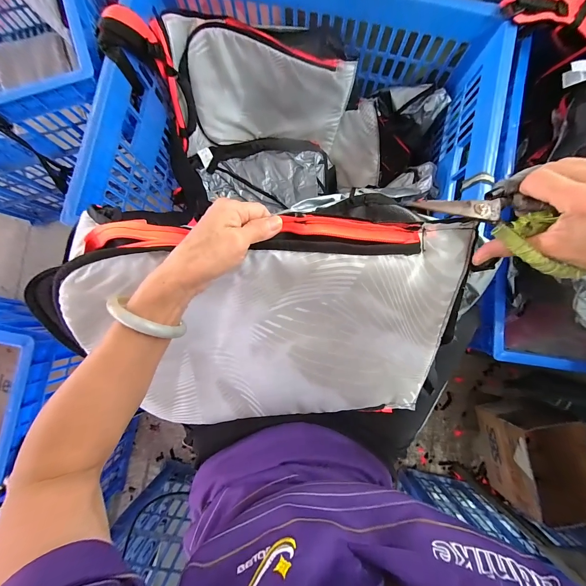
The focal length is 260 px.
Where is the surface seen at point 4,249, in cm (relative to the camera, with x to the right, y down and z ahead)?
(-107.1, -16.1, 97.9)

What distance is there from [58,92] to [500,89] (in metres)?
0.91

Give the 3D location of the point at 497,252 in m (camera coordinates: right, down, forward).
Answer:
(0.185, -0.037, 0.240)

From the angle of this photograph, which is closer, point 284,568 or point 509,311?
point 284,568

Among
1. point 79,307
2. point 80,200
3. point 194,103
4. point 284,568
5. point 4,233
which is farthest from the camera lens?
point 4,233

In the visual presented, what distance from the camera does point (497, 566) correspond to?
0.574 feet

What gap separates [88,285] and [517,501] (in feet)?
3.55

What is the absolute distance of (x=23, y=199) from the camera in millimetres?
875

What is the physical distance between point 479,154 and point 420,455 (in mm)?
964

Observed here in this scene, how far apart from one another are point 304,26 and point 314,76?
0.317 ft

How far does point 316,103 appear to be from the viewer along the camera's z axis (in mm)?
773

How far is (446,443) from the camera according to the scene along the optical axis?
0.96 m

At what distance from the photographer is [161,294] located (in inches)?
8.70

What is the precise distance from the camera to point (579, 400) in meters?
0.65

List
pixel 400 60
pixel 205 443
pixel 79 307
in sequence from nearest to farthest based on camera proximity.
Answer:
1. pixel 79 307
2. pixel 205 443
3. pixel 400 60

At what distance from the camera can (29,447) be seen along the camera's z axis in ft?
0.67

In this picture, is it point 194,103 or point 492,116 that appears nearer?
point 492,116

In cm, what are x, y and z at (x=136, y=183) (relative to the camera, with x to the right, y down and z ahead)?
(-38.8, -27.1, 65.5)

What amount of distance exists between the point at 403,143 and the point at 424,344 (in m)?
0.68

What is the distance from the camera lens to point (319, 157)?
865 mm

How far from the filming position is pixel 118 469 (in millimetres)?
903

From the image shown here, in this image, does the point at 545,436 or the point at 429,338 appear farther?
the point at 545,436

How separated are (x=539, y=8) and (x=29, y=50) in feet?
5.32
